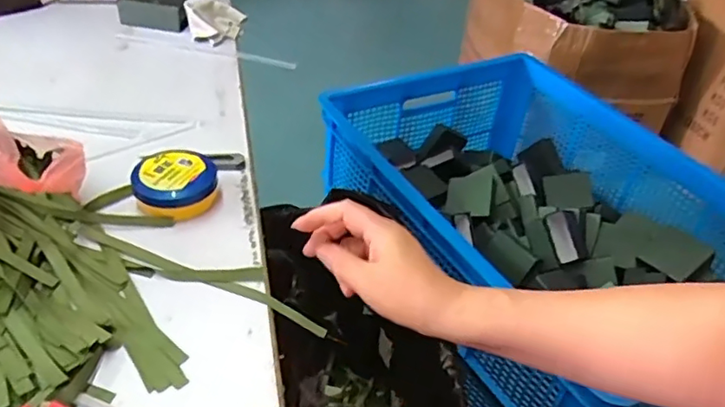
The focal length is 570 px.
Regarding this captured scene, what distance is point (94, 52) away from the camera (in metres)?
0.72

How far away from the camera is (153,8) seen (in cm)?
78.2

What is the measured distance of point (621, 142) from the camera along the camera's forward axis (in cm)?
116.4

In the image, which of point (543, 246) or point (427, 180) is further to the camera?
point (427, 180)

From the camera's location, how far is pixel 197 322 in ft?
1.39

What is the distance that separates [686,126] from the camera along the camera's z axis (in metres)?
1.83

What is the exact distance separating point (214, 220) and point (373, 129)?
2.590ft

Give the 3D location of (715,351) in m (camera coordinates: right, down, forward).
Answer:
(0.223, 0.093, 0.362)

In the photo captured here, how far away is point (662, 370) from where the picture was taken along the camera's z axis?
14.90 inches

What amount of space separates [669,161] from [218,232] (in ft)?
3.01

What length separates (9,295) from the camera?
1.324 ft

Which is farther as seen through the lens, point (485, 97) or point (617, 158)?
point (485, 97)

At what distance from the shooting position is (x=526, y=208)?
1.16 m

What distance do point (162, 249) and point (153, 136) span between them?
0.582ft

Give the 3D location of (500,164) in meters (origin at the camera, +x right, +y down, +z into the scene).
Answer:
(0.310, -0.088, 1.283)

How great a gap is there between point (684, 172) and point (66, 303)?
1.04 metres

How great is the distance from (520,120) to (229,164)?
1018 mm

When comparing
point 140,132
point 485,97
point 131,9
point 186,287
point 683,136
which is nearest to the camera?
point 186,287

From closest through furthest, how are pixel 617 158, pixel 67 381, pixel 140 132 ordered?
pixel 67 381 → pixel 140 132 → pixel 617 158

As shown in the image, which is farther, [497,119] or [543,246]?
[497,119]

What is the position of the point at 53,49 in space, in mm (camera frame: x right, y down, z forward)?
(-385, -192, 713)

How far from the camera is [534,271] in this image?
102.1 centimetres

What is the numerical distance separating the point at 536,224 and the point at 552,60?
78.2cm
